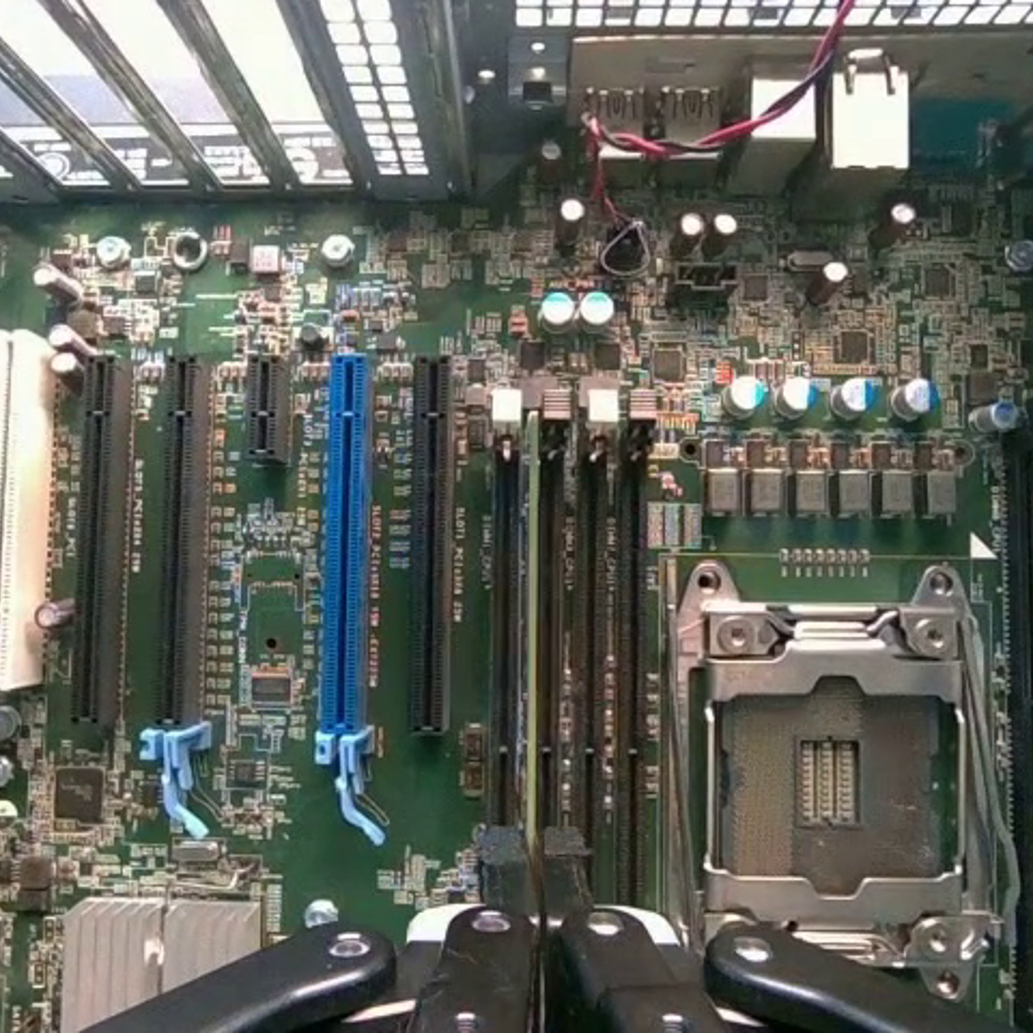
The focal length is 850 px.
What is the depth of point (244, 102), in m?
0.174
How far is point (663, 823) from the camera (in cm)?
20.2
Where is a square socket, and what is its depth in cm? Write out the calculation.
Position in the image: (825, 765)
Endpoints: (825, 606), (842, 928)
Span in the image = √((842 - 825)² + (928 - 606)²) = 322 px
Real span ≈ 7.5 cm
Depth = focal length × real span / span in the image = 850 × 7.5 / 322 = 19.8 cm
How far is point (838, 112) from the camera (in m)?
0.184
